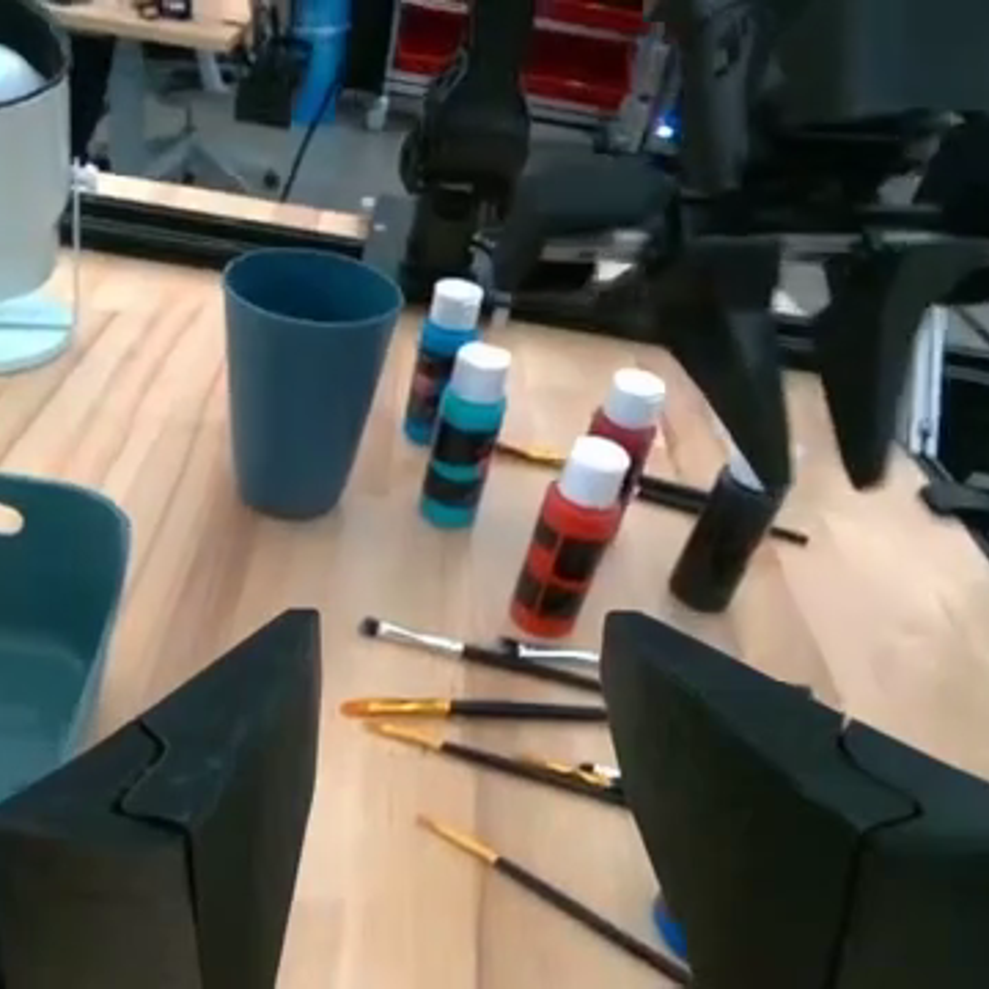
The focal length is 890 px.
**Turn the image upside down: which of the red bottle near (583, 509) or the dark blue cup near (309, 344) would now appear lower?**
The dark blue cup.

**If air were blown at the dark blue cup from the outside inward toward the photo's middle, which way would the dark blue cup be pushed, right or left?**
Right.

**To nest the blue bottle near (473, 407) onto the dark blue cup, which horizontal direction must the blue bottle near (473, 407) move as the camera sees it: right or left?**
Left.

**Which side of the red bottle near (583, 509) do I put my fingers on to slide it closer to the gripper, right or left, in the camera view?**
Right.

